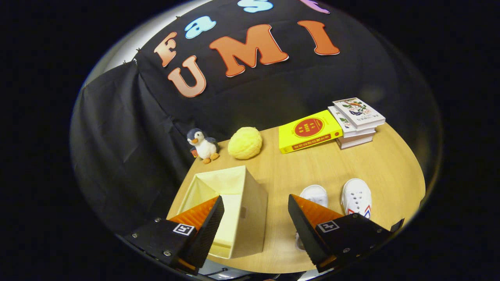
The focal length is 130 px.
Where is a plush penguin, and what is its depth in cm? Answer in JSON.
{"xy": [205, 144], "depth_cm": 66.1}
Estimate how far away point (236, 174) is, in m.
0.33
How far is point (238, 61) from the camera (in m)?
0.54
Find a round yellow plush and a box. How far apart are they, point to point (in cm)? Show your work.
Round yellow plush: at (245, 141), depth ≈ 52.7 cm
Box: at (316, 129), depth ≈ 46.2 cm
Difference across the image ≈ 28.9 cm
Depth difference = 52.7 − 46.2 = 6.5 cm
Straight-line distance = √(difference across the image² + depth difference²) = √(28.9² + 6.5²) = 29.6 cm
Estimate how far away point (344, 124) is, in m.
0.41
